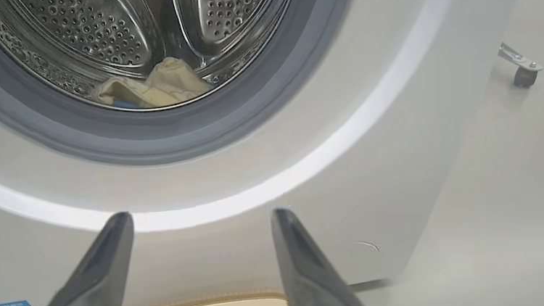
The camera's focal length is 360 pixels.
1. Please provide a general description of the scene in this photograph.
The photograph shows the front of a white front-loading washing machine, with a crumpled cream cloth and a bit of blue at the bottom of its metal drum. Two dark gripper fingers extend into view from the lower edge. A wheel on a metal leg is visible on the pale floor at the upper right.
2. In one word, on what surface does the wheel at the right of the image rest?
Floor
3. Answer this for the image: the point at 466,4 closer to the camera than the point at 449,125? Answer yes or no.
yes
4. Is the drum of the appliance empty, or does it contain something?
The drum contains a crumpled, cream-coloured piece of fabric with a bit of blue beside it.
